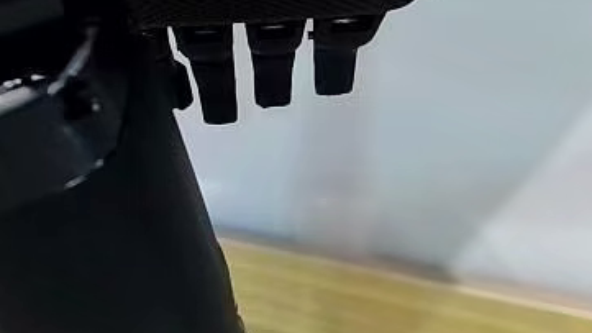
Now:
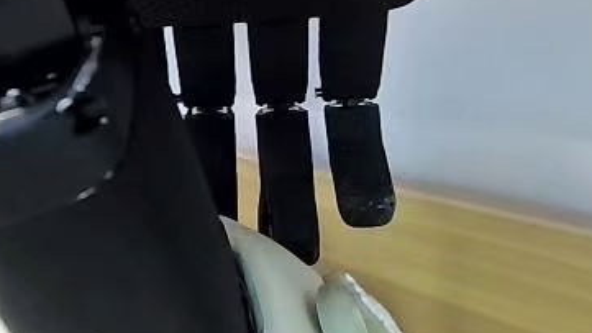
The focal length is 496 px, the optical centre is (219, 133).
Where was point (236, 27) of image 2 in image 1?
on the gripper
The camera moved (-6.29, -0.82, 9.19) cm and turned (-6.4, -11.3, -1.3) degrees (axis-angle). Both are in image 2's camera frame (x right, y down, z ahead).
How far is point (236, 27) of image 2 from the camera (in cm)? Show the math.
In image 1: it moves with the camera, so can't triangulate
Depth by eye ≈ 13.8 cm
